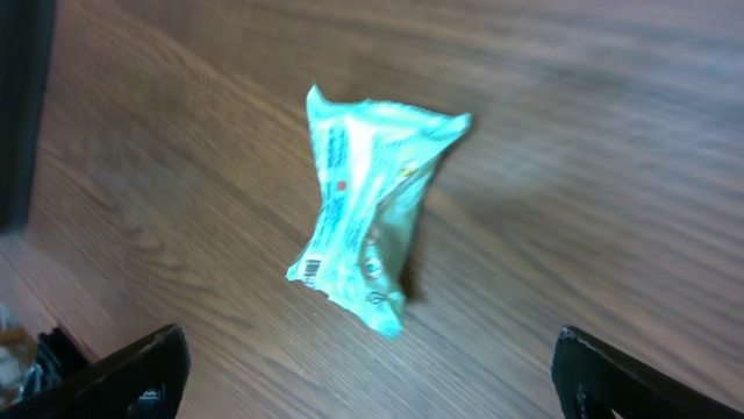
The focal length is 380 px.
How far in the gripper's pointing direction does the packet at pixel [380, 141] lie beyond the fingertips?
11.3 centimeters

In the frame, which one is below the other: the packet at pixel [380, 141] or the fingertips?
The fingertips

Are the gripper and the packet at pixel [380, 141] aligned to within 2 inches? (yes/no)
Yes

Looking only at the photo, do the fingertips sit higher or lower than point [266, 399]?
Higher

